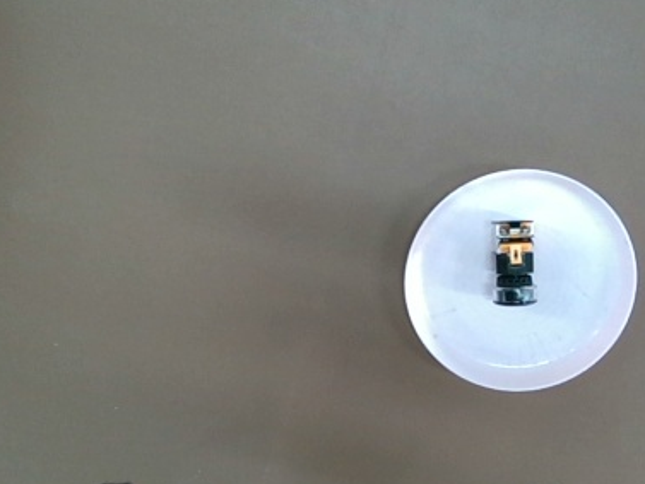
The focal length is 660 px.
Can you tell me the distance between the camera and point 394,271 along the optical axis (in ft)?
1.812

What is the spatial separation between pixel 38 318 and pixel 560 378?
45.9cm

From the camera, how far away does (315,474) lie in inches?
23.67

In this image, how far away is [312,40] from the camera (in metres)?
0.524

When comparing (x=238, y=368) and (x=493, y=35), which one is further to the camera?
(x=238, y=368)

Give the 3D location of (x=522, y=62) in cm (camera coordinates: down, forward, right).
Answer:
(-13.9, 50.4, 15.5)

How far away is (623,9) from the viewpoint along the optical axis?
485 mm

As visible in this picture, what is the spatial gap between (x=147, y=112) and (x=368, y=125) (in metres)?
0.181

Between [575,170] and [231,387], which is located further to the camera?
[231,387]

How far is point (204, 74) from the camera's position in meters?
0.543

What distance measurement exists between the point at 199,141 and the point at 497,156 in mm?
241

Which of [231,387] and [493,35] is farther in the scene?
[231,387]

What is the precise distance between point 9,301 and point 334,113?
33.6 centimetres

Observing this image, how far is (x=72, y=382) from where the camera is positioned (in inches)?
24.30

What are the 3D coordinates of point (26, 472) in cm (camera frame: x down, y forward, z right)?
(22.0, 64.5, -28.1)

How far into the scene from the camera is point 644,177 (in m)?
0.506

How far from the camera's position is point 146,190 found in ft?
1.868

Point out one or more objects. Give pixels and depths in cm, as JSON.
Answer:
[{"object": "orange switch", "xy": [515, 264], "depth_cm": 49.9}]
